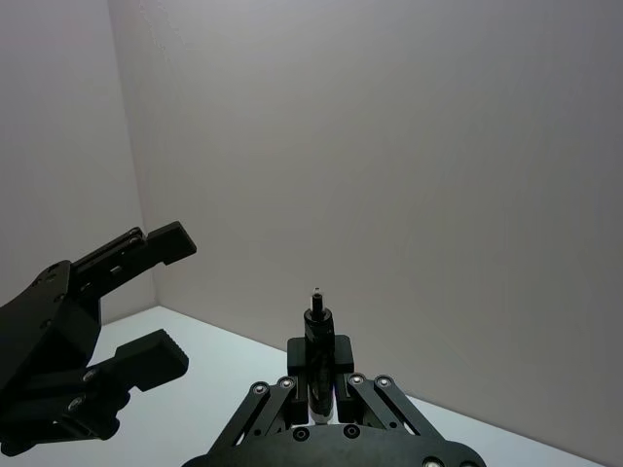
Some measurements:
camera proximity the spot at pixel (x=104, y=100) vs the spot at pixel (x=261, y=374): The spot at pixel (x=261, y=374)
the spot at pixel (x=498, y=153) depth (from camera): 40.9 centimetres
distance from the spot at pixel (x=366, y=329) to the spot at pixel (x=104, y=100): 73.3 centimetres
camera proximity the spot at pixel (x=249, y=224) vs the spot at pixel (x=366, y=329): The spot at pixel (x=366, y=329)
